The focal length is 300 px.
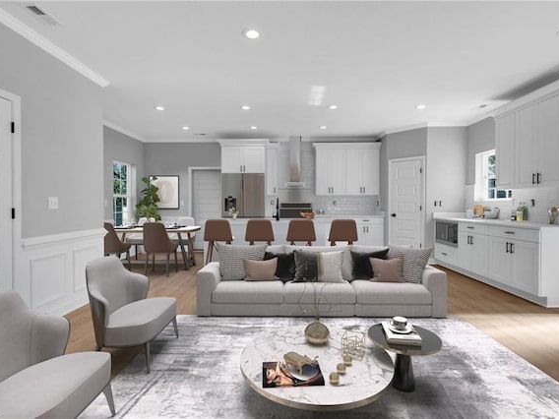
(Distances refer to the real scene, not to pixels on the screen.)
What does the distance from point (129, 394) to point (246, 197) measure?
17.3 feet

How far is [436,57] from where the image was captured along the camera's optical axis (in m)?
3.30

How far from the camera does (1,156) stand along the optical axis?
2.67m

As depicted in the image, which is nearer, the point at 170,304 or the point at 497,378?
the point at 497,378

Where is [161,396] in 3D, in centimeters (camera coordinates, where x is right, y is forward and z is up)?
(-76, 194, -120)

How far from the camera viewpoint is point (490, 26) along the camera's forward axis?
2705mm

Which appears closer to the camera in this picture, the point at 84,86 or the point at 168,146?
the point at 84,86

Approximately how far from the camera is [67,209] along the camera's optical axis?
11.3ft

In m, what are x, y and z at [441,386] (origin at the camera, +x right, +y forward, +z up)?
(1.09, 2.05, -1.19)

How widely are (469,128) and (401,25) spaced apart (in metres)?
4.16

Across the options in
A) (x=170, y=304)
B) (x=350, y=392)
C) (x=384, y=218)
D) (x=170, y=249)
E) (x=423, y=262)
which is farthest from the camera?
(x=384, y=218)

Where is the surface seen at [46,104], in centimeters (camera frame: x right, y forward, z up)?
(-242, 315, 109)

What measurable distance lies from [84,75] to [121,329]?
3121 millimetres

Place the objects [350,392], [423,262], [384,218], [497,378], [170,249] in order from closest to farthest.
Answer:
1. [350,392]
2. [497,378]
3. [423,262]
4. [170,249]
5. [384,218]

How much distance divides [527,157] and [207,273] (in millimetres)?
4460

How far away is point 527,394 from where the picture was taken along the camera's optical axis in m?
1.96

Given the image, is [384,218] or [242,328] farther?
[384,218]

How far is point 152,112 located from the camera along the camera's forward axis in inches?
211

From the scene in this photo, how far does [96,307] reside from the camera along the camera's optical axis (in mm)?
2217

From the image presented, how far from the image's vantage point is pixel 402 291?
10.4 feet

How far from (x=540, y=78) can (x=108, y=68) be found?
17.6 ft

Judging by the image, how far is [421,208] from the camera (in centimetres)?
614

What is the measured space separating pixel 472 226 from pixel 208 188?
5.82m
